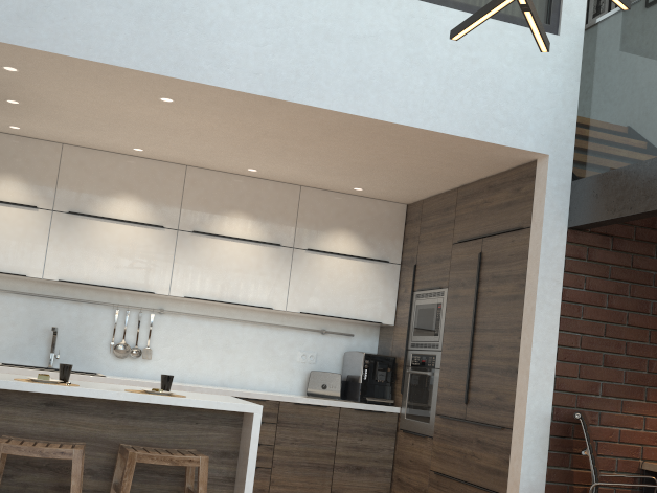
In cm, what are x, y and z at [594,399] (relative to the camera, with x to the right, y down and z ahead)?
(150, 86, 517)

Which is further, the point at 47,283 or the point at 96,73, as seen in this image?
the point at 47,283

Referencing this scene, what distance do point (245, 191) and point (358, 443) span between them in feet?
6.57

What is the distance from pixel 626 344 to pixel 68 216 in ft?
12.3

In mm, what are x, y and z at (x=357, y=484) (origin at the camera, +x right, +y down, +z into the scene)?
(206, 1696, 6591)

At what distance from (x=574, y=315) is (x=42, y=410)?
2.88 meters

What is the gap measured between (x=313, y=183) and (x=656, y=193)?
2906 mm

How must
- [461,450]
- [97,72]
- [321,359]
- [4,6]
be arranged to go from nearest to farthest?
[4,6], [97,72], [461,450], [321,359]

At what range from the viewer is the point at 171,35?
463 cm

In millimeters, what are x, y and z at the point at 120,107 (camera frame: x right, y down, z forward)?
(-1178, -789, 5306)

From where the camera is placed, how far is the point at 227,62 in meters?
4.70

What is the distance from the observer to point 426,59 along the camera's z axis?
504 cm

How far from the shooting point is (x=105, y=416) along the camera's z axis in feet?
15.0

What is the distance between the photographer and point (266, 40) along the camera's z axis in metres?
4.78

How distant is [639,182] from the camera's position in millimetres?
4628

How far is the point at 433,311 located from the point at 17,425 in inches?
160

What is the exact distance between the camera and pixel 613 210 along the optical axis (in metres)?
4.81

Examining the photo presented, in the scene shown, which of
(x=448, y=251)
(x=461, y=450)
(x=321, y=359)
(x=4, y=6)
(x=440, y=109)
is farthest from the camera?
(x=321, y=359)

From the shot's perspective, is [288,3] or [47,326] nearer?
[288,3]

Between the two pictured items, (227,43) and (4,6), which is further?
(227,43)

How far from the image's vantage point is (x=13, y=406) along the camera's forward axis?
4.46 meters

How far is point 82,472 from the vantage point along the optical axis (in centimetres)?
431

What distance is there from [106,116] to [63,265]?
1310 millimetres
